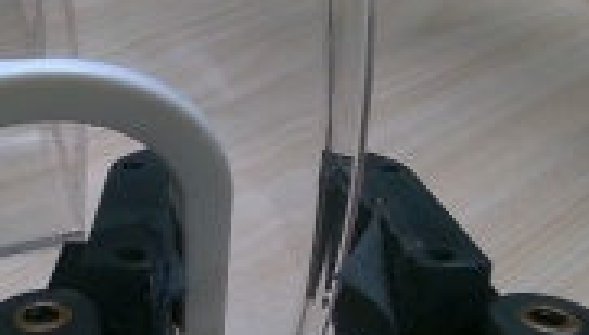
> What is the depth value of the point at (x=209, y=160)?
About 9 cm.
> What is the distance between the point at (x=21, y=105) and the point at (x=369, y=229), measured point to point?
About 5 cm.
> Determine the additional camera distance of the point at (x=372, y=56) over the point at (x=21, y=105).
About 19 cm.
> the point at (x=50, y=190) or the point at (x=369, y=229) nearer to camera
The point at (x=369, y=229).
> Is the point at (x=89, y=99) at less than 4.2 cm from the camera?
No.
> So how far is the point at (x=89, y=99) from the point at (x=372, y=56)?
About 20 cm.
